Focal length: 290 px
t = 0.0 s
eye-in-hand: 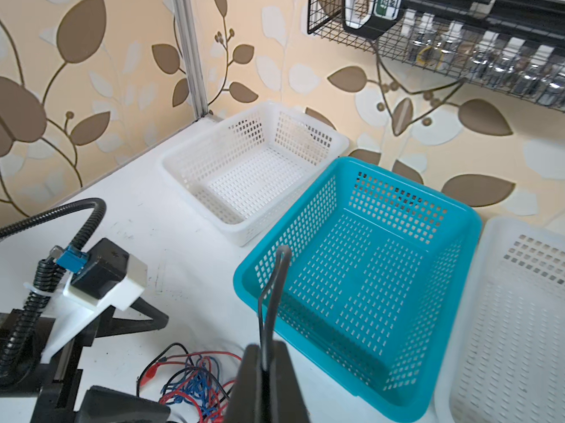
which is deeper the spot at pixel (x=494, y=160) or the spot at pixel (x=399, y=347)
spot at pixel (x=494, y=160)

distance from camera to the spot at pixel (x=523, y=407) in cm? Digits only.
41.8

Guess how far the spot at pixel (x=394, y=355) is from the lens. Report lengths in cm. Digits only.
45.0

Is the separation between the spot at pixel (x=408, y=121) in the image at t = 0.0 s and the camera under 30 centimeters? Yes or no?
No.

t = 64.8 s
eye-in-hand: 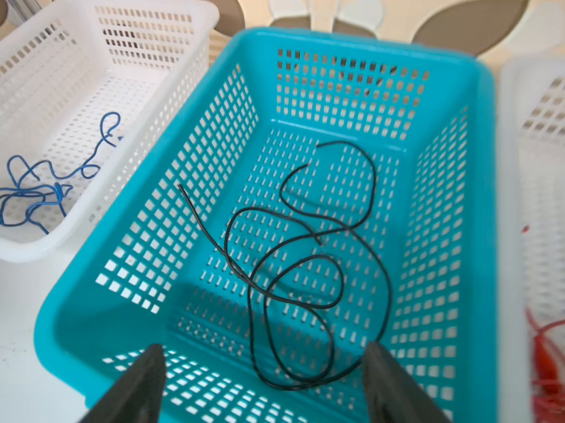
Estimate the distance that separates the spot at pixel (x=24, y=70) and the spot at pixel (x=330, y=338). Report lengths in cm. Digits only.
50.8

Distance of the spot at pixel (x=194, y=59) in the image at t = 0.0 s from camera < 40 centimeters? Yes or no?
No.

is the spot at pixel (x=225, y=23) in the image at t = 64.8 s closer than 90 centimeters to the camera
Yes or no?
Yes.

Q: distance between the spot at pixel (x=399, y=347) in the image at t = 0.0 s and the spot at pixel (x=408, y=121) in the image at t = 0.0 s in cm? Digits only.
37.2

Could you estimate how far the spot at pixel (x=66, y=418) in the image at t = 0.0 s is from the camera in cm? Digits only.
21.4

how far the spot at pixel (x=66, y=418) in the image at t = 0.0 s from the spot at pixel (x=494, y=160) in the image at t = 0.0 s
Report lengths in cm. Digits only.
66.7

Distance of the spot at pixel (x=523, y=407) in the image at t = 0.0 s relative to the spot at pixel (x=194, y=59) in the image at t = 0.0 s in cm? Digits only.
90.7

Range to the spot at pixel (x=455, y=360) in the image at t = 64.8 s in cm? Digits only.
17.7

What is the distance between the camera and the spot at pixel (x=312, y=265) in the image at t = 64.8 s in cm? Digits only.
29.4

